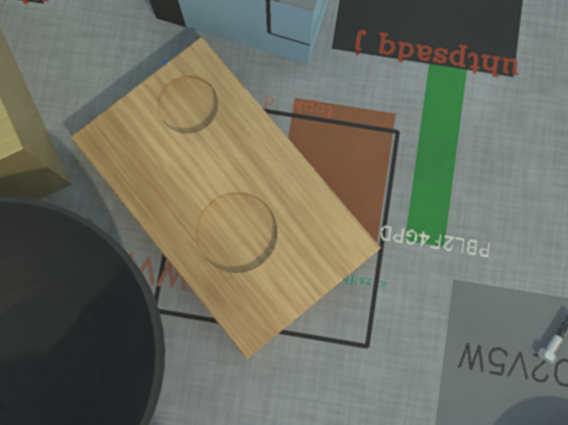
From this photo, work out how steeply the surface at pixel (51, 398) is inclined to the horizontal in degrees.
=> 0
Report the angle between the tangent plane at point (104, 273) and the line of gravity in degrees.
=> 41
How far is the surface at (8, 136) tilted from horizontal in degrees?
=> 1
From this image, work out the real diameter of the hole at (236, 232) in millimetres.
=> 33
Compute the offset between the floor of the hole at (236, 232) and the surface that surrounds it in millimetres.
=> 4
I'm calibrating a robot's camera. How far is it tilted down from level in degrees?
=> 81
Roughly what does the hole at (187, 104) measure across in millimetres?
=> 25
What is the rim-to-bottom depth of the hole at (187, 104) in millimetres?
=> 4
